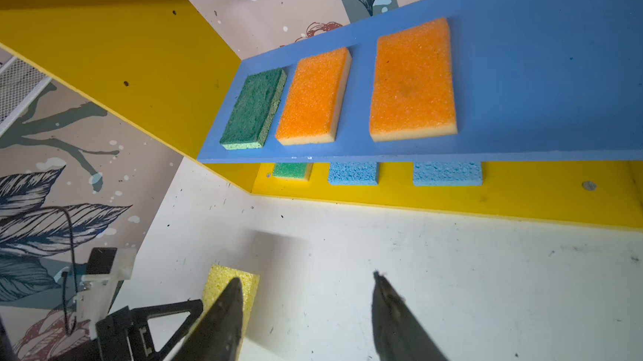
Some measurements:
For the next grasp on the yellow sponge near 220,275, shift left or shift right? Left
Please report the distance between the lens and the yellow sponge near 220,275. (in centimeters) 33.8 centimetres
Tell me the distance from the viewpoint to the blue board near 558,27. (in centimeters) 20.3 centimetres
Which way should you move, and how far in each direction, so you point directly at the blue board? (in centimeters) 20.5 centimetres right, 7.6 centimetres up
